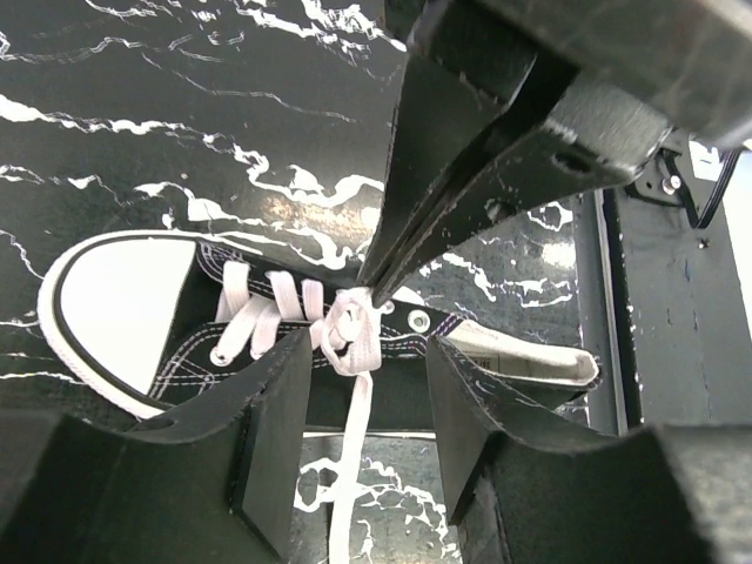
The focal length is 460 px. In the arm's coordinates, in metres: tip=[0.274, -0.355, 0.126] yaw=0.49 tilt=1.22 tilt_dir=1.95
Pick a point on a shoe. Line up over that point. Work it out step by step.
Shoe: at (153, 316)
Where the gripper would land: (347, 362)
Gap right in the image ~ -0.077 m
Gap up in the image ~ 0.019 m
Image right, in the arm's axes = (cos(yaw), sin(yaw)) = (cos(0.49), sin(0.49)) = (0.882, 0.471)
Image up, in the arm's axes = (-sin(yaw), cos(yaw)) = (-0.471, 0.882)
Move = gap right * image right + gap up * image up = -0.077 * (0.882, 0.471) + 0.019 * (-0.471, 0.882) = (-0.077, -0.020) m
Goal = tip + move = (0.274, -0.355) + (-0.077, -0.020) = (0.197, -0.375) m
Distance to move = sqrt((-0.077)**2 + (-0.020)**2) = 0.080 m
Lined up before moving (within 0.02 m)? 0.080 >= 0.02, so no
